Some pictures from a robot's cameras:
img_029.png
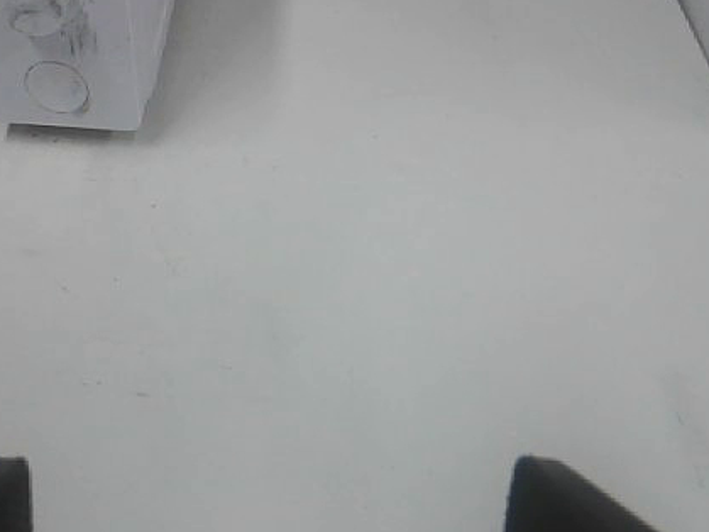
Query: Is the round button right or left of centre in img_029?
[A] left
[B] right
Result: A
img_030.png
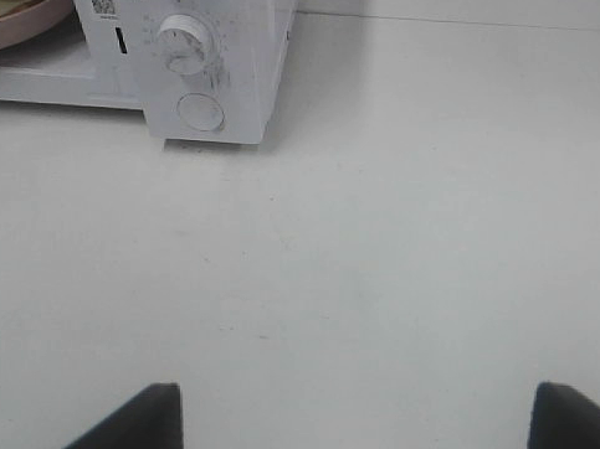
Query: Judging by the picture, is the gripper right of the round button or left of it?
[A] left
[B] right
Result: B
